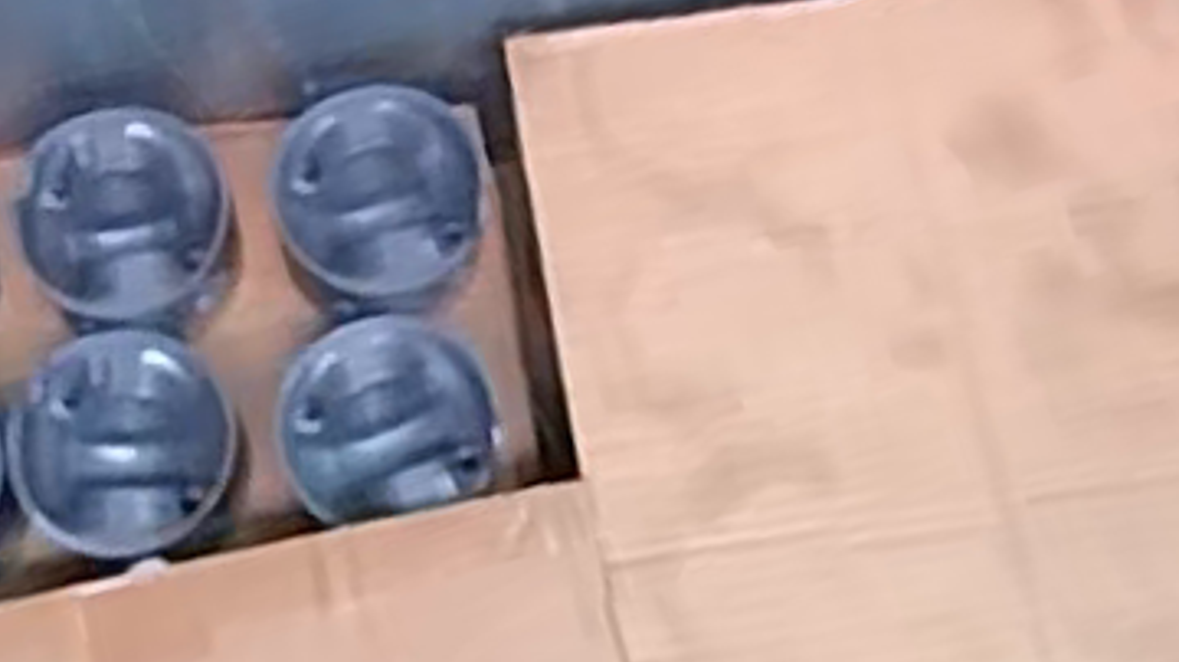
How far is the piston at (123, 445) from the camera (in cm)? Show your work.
Edges: (7, 445), (240, 445)
Physical span ≈ 9.6 cm
Span in the image = 240 - 7 = 233 px
Focal length ≈ 1940 px
Depth = focal length * physical span / span in the image = 1940 * 9.6 / 233 = 79.9 cm
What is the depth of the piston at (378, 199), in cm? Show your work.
Edges: (377, 84), (377, 313)
Physical span ≈ 9.8 cm
Span in the image = 313 - 84 = 229 px
Depth = focal length * physical span / span in the image = 1940 * 9.8 / 229 = 83.0 cm
